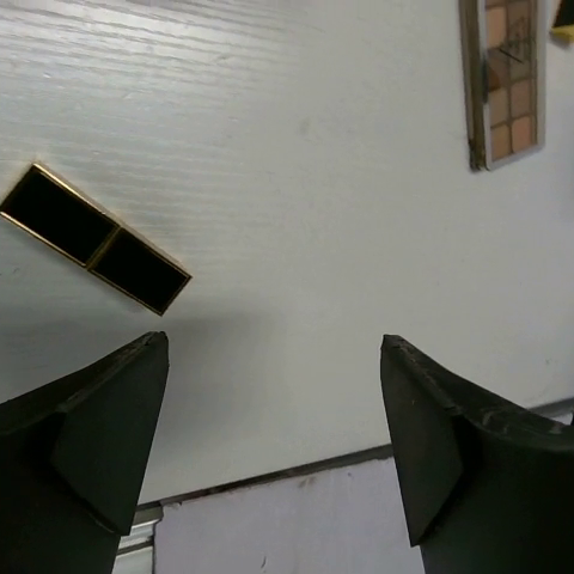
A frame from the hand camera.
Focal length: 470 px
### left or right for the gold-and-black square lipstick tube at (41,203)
left

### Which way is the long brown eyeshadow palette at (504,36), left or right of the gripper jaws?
right

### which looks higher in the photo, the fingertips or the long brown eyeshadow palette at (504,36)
the long brown eyeshadow palette at (504,36)

